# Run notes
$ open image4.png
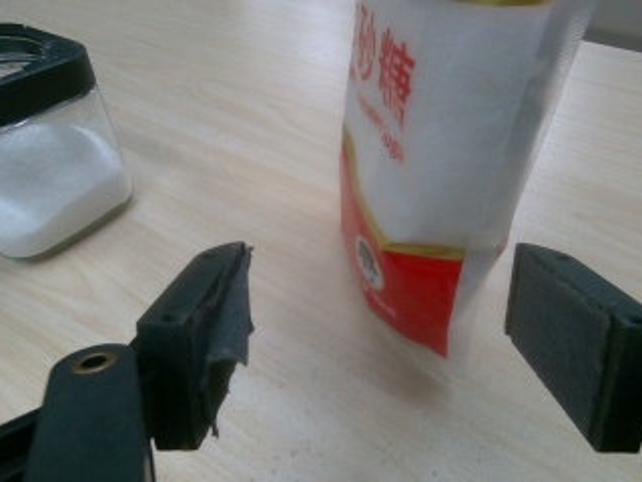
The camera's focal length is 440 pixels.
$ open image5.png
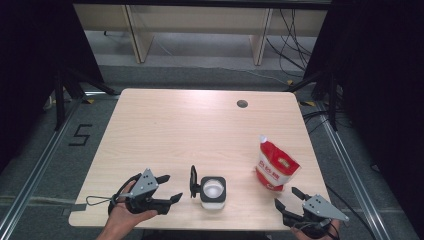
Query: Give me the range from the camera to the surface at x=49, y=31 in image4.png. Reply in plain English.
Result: The camera's distance to the surface at x=49, y=31 in image4.png comes out to 0.459 metres.
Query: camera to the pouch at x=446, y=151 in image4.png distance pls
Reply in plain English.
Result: The camera sees the pouch at x=446, y=151 in image4.png at a depth of 0.112 metres.
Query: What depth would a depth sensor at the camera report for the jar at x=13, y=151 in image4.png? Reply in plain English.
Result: The estimated depth of the jar at x=13, y=151 in image4.png from the camera is 0.182 metres.
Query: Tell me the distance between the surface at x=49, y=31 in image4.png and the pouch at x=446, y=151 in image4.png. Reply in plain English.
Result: The surface at x=49, y=31 in image4.png and the pouch at x=446, y=151 in image4.png sit about 0.506 metres from each other.
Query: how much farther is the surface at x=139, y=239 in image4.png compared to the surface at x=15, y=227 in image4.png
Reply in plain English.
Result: The distance from the camera to the surface at x=139, y=239 in image4.png exceeds that to the surface at x=15, y=227 in image4.png by 0.032 metres.
